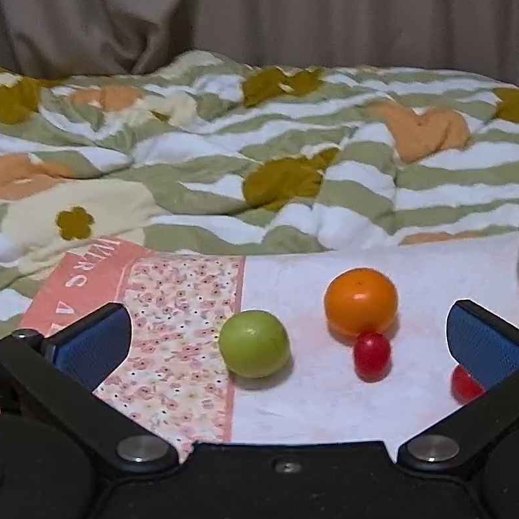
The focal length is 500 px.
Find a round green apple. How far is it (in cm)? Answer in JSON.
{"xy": [254, 343], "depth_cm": 33.8}
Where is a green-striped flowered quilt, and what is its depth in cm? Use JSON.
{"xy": [223, 158], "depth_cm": 95.9}
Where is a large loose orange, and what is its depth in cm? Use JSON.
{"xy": [360, 304], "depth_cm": 36.8}
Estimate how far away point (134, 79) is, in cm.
132.3
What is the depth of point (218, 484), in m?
0.055
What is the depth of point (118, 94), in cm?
115.2
